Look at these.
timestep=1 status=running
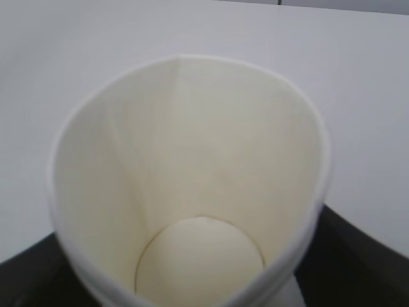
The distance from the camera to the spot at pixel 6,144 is 20.7cm.
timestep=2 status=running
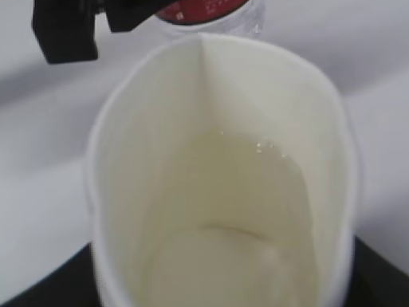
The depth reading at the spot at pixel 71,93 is 38.8cm.
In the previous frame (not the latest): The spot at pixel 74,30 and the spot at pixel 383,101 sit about 29.3cm from each other.
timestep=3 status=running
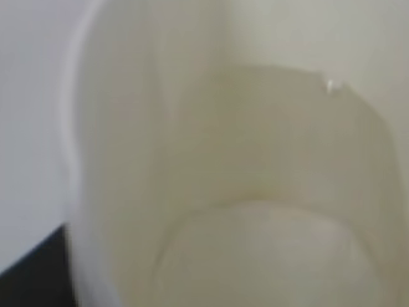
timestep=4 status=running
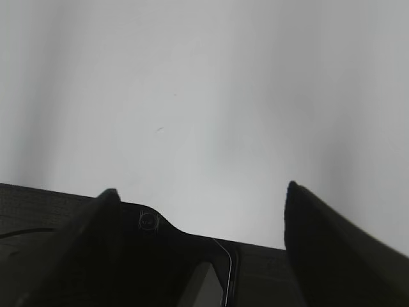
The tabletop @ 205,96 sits 39.1cm from the camera.
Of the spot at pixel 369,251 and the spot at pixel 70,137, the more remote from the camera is the spot at pixel 70,137.
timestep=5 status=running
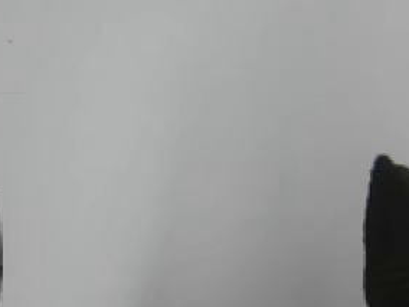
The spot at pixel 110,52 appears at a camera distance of 40.5cm.
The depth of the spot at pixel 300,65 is 41.0cm.
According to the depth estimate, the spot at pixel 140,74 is 40.0cm from the camera.
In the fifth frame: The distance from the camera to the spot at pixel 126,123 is 38.4cm.
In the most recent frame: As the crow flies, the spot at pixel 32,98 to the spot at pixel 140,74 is 6.1cm.
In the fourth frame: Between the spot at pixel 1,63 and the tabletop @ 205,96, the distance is 28.6cm.
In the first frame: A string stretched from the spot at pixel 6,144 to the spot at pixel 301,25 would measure 27.9cm.
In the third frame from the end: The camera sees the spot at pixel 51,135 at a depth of 20.3cm.
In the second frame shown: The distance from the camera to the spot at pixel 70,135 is 34.2cm.
